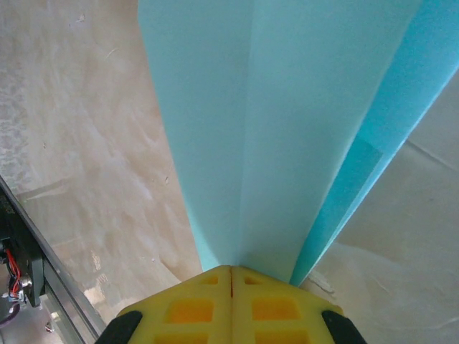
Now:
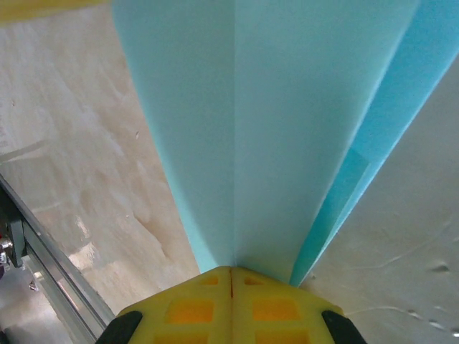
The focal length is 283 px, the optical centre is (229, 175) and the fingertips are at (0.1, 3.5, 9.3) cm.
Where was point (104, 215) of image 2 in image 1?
[129, 257]
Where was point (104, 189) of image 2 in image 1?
[130, 231]
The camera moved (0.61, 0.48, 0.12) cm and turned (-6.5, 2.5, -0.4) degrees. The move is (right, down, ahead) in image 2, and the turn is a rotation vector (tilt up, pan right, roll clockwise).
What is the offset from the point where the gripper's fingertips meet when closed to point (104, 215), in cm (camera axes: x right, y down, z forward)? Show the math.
Same point in image 1: (129, 257)
Lens distortion: small
With the camera's turn undone = (129, 257) rotated by (6.5, -2.5, 0.4) degrees = (117, 223)
Parallax in x = 117 - 104 = 13 px
Pixels from centre = 117 - 229 = -112 px
Depth = (focal length * move right - pixels from centre * move ahead) / parallax = (283 * 0.61 - (-112) * 0.12) / 13 = (172.63 - (-13.44)) / 13 = 186.07 / 13 = 14.3 cm
Right of the camera = (x - centre x) * depth / focal length = (104 - 229) * 14.3 / 283 = -6.3 cm
Down from the camera = (y - centre y) * depth / focal length = (215 - 175) * 14.3 / 283 = 2.0 cm
Offset = (right, down, depth) - fingertips = (-6.3, 2.0, 14.3) - (0.1, 3.5, 9.3) = (-6.4, -1.5, 5.0) cm
Between the fingers? no
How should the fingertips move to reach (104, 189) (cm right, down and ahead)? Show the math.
Same point in image 1: (130, 231)
Lens distortion: small
With the camera's turn undone = (130, 231) rotated by (6.5, -2.5, 0.4) degrees = (117, 198)
Parallax in x = 117 - 104 = 13 px
Pixels from centre = 117 - 229 = -112 px
Depth = (focal length * move right - pixels from centre * move ahead) / parallax = (283 * 0.61 - (-112) * 0.12) / 13 = (172.63 - (-13.44)) / 13 = 186.07 / 13 = 14.3 cm
Right of the camera = (x - centre x) * depth / focal length = (104 - 229) * 14.3 / 283 = -6.3 cm
Down from the camera = (y - centre y) * depth / focal length = (189 - 175) * 14.3 / 283 = 0.7 cm
Offset = (right, down, depth) - fingertips = (-6.3, 0.7, 14.3) - (0.1, 3.5, 9.3) = (-6.4, -2.8, 5.0) cm
Between the fingers? no
